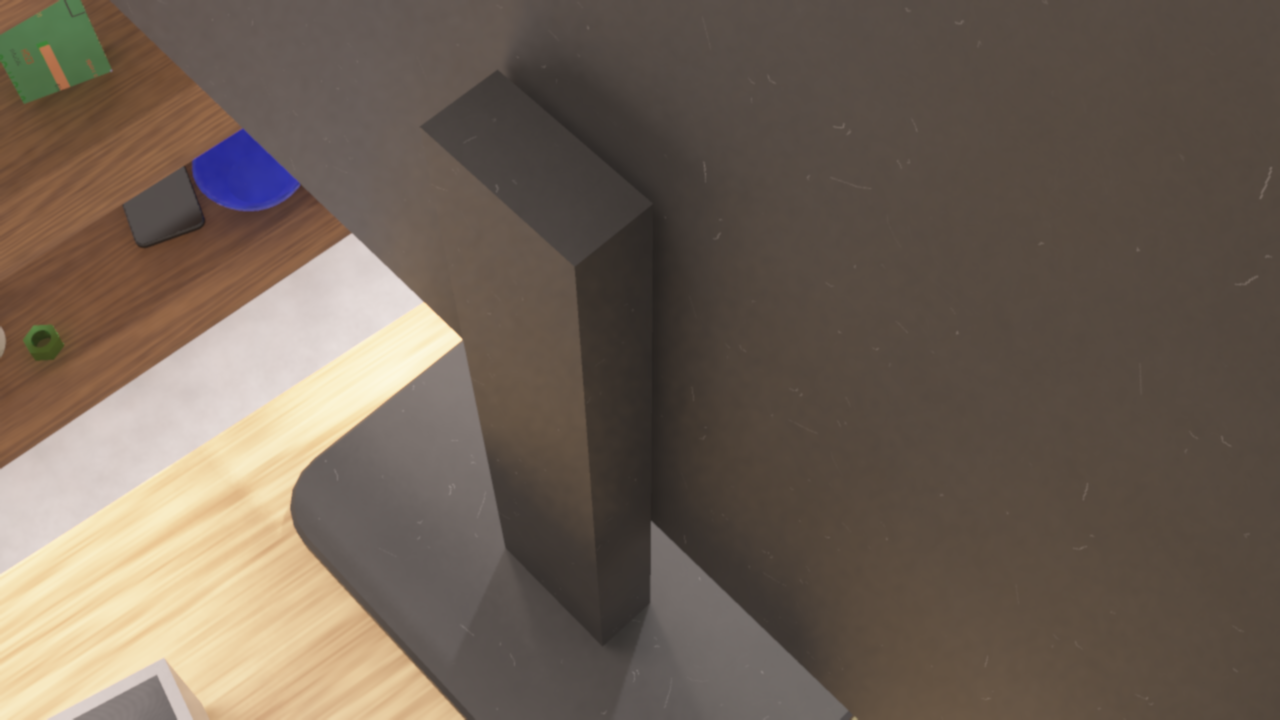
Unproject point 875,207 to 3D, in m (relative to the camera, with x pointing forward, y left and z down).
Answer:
(0.307, -0.045, -0.029)

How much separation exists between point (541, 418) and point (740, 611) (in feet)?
0.576

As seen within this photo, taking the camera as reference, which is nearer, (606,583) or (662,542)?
(606,583)

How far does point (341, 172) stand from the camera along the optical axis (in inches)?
22.32

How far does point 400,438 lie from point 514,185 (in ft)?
0.937

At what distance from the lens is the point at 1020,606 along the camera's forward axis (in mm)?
372

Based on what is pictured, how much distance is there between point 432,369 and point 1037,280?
16.30 inches

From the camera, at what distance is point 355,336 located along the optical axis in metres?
1.678

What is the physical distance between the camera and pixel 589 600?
0.576 m

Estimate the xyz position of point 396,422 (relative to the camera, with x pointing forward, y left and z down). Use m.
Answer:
(0.654, 0.098, 0.025)

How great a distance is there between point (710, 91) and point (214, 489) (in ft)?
1.272

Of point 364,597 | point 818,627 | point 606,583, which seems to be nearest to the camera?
point 818,627

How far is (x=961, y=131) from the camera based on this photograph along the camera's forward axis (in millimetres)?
271

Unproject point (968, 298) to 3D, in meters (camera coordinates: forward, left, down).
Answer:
(0.303, -0.061, -0.011)

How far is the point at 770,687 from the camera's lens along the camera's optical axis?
1.973 feet

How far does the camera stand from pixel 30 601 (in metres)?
0.629

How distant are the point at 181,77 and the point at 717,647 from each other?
1076 mm

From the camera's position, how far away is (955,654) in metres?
0.421

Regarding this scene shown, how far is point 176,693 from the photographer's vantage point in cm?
55.5

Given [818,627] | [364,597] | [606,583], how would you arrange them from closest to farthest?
[818,627] < [606,583] < [364,597]

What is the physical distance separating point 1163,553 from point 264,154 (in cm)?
157.0

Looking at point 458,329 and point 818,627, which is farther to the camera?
point 458,329

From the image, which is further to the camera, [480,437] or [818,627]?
[480,437]
